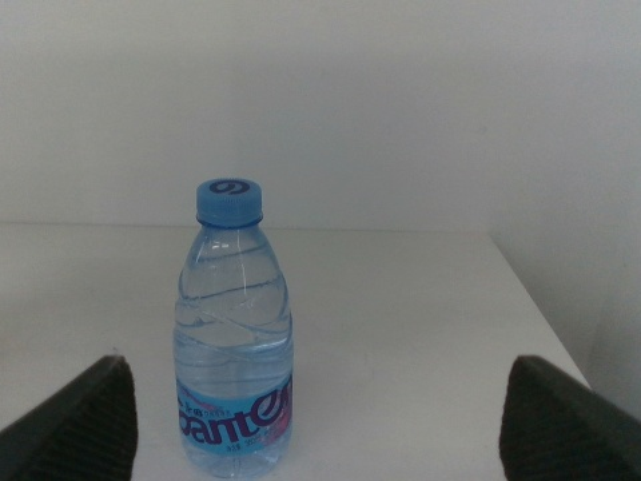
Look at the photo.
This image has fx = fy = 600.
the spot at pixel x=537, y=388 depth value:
10.6 centimeters
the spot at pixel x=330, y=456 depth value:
37.2 centimeters
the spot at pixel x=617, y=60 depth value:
59.8 centimeters
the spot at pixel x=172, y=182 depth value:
63.5 centimeters
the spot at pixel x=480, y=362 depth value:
47.0 centimeters
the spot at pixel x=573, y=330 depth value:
73.8 centimeters
